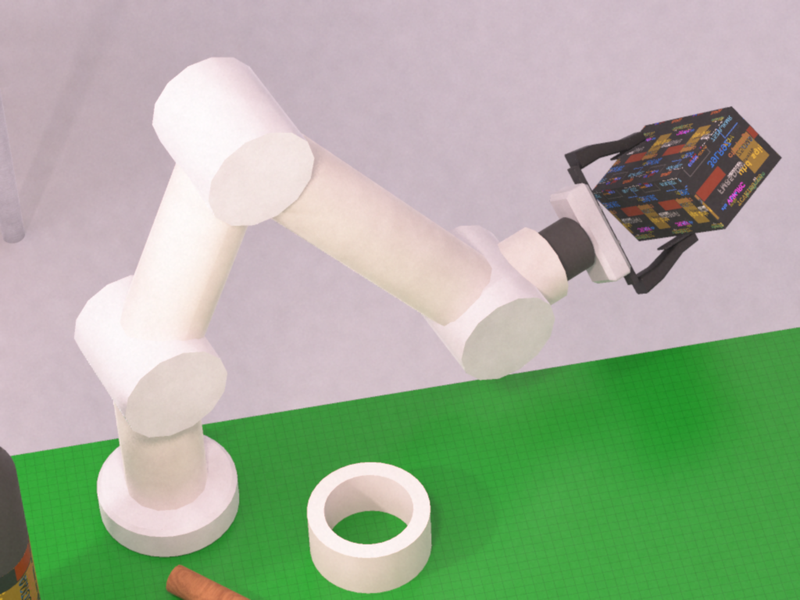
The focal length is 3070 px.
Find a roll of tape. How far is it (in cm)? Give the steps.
Position in the image: (369, 495)
Edges: (366, 462), (371, 592)
Span in pixels = √((371 − 366)² + (592 − 462)²) = 130 px
Actual span ≈ 11.4 cm
Depth = focal length × actual span ÷ span in pixels = 3070 × 11.4 ÷ 130 = 269.2 cm
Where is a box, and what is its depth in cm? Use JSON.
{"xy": [687, 175], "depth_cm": 263.8}
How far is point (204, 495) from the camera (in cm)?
262.9
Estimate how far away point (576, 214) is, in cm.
267.0
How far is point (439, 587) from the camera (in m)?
2.60
